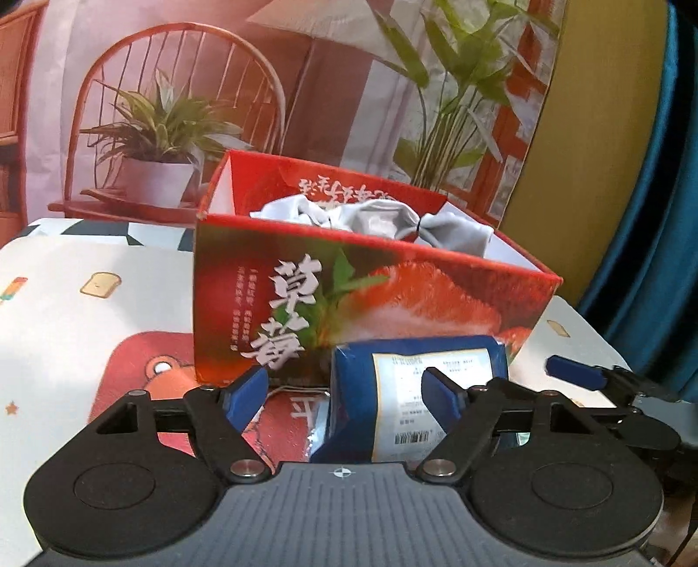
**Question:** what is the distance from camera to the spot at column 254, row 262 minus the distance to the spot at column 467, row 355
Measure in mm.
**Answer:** -33mm.

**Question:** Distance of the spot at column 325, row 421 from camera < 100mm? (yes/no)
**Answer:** No.

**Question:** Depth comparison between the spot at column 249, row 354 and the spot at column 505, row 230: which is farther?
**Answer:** The spot at column 505, row 230.

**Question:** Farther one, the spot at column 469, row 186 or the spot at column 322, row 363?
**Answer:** The spot at column 469, row 186.

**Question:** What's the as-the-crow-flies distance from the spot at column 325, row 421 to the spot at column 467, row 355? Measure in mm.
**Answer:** 106mm.

